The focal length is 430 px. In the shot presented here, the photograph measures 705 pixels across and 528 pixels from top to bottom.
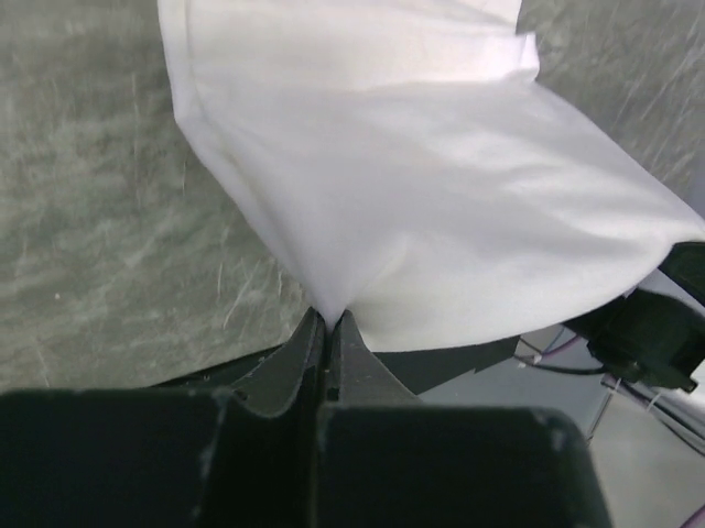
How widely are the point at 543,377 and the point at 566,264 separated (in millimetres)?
480

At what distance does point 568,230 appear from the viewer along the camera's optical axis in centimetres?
20.1

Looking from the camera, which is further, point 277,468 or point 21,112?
point 21,112

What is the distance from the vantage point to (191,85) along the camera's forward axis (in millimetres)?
206

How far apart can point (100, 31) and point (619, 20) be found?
1.281 ft

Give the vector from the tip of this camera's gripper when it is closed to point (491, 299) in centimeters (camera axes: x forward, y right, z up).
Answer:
(2.7, 6.3, 0.4)

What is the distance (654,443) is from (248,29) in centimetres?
104.2

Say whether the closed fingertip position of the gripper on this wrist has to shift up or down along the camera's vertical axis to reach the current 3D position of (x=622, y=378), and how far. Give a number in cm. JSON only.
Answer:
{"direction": "down", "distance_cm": 9.3}

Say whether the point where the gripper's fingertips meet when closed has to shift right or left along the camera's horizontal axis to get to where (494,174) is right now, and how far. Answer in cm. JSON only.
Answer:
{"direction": "right", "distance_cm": 7.7}

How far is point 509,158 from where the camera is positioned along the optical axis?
218mm

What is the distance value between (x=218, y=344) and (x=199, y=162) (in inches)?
5.00

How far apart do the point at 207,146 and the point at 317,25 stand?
0.276ft

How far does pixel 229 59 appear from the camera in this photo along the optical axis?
208mm

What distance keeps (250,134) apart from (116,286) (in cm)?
11.6

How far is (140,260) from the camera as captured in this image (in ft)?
0.79

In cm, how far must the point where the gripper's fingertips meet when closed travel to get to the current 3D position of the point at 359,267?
1.9

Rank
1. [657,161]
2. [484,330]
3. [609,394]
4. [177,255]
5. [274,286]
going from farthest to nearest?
[609,394]
[657,161]
[274,286]
[177,255]
[484,330]

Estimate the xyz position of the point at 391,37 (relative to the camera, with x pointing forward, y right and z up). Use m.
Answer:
(0.242, 0.023, 0.129)

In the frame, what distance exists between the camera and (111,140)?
208 millimetres

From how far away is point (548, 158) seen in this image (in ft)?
0.71

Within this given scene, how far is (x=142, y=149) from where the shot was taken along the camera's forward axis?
217 mm

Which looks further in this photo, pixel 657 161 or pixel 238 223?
pixel 657 161

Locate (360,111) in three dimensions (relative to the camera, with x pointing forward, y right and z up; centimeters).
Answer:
(23.6, 0.5, 8.5)

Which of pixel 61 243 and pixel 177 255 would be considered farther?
pixel 177 255

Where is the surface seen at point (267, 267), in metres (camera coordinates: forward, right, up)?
(0.287, -0.056, -0.001)

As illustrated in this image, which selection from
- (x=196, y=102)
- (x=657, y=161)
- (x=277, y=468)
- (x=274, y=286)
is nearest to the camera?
(x=277, y=468)

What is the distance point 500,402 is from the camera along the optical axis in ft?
1.85
